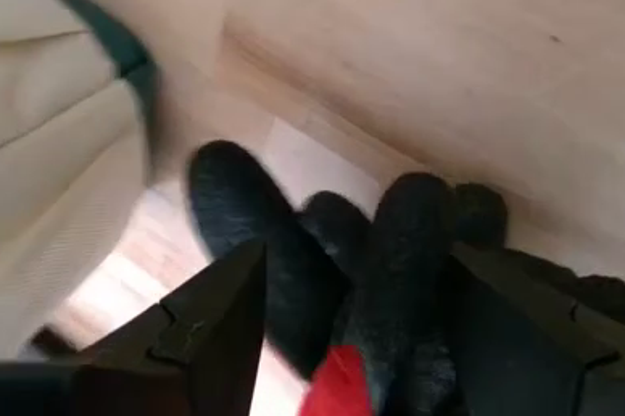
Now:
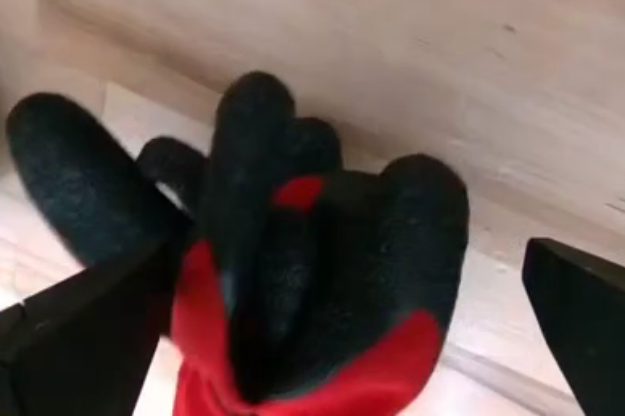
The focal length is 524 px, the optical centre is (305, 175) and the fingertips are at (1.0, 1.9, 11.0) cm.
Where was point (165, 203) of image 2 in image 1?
[320, 258]
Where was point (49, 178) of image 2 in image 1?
[216, 221]
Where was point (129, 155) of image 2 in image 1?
[291, 206]
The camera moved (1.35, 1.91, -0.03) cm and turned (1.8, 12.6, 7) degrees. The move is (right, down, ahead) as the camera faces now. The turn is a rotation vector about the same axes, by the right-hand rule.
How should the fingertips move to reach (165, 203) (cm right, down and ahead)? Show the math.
In image 1: (320, 258)
Lens distortion: small
Corrected for the turn = (320, 258) rotated by (-1.8, -12.6, -7) degrees = (215, 281)
Shift in y = 281 − 203 = 78 px
Pixels from centre = 281 − 175 = 106 px
Depth = (focal length × move down − pixels from centre × move ahead) ÷ shift = (524 × 1.91 − 106 × (-0.03)) ÷ 78 = (1000.84 − (-3.18)) ÷ 78 = 1004.02 ÷ 78 = 12.9 cm
Right of the camera = (x − centre x) × depth ÷ focal length = (165 − 305) × 12.9 ÷ 524 = -3.4 cm
Down from the camera = (y − centre y) × depth ÷ focal length = (203 − 175) × 12.9 ÷ 524 = 0.7 cm
From the fingertips = (right, down, depth) − fingertips = (-3.4, 0.7, 12.9) − (1.0, 1.9, 11.0) = (-4.4, -1.2, 1.9) cm
Between the fingers? no
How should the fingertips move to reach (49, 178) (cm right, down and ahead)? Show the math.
In image 1: (216, 221)
Lens distortion: small
Corrected for the turn = (216, 221) rotated by (-1.8, -12.6, -7) degrees = (98, 260)
Shift in y = 260 − 178 = 82 px
Pixels from centre = 260 − 175 = 85 px
Depth = (focal length × move down − pixels from centre × move ahead) ÷ shift = (524 × 1.91 − 85 × (-0.03)) ÷ 82 = (1000.84 − (-2.55)) ÷ 82 = 1003.39 ÷ 82 = 12.2 cm
Right of the camera = (x − centre x) × depth ÷ focal length = (49 − 305) × 12.2 ÷ 524 = -6.0 cm
Down from the camera = (y − centre y) × depth ÷ focal length = (178 − 175) × 12.2 ÷ 524 = 0.1 cm
From the fingertips = (right, down, depth) − fingertips = (-6.0, 0.1, 12.2) − (1.0, 1.9, 11.0) = (-7.0, -1.8, 1.2) cm
Between the fingers? no
